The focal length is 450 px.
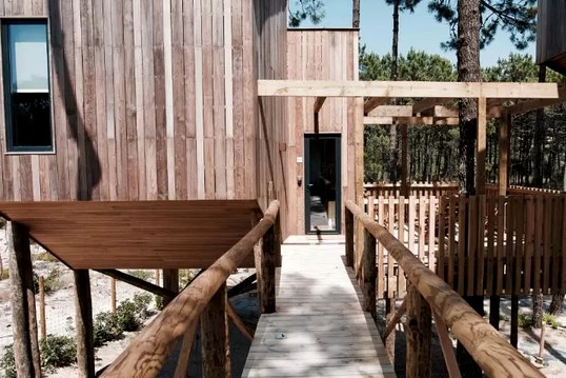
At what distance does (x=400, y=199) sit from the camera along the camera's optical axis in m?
6.56

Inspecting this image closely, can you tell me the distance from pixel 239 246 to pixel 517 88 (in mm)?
5224

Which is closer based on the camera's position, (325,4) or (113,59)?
(113,59)

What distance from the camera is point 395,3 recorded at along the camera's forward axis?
735 inches

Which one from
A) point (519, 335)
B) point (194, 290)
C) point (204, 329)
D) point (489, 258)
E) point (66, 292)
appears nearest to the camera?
point (194, 290)

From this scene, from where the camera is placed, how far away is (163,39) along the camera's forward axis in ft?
21.3

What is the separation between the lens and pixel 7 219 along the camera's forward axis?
7469 mm

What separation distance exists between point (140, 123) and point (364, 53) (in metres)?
29.6

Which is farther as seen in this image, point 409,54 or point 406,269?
point 409,54

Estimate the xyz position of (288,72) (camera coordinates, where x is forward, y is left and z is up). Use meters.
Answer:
(11.31, -0.16, 2.88)

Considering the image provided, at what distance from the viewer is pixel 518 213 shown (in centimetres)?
620

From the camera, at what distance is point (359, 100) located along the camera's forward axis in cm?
656

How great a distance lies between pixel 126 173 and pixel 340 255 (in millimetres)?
3824

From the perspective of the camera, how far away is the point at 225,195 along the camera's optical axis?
6.56 m

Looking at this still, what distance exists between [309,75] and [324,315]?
7661mm

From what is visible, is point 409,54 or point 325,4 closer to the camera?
point 325,4

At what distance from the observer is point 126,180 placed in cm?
662

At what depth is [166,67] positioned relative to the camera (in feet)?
21.4

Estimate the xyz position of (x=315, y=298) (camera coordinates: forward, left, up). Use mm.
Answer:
(5666, -410, -1373)

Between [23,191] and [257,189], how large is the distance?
323cm

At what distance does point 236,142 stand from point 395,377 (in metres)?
3.94

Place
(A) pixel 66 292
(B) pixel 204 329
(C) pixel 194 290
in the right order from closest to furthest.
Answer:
(C) pixel 194 290
(B) pixel 204 329
(A) pixel 66 292

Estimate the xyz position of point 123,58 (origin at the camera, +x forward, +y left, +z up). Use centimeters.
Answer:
(653, 218, 180)
